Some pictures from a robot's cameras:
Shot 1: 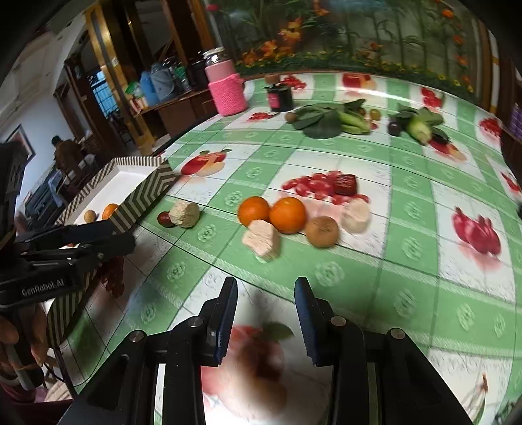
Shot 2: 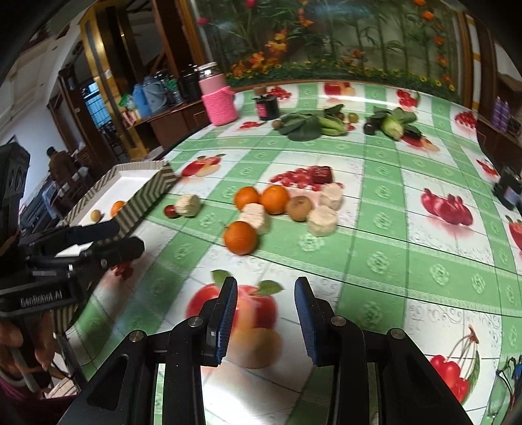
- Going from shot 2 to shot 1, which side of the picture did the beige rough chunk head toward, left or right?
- left
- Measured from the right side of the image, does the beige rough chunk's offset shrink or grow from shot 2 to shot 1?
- grow
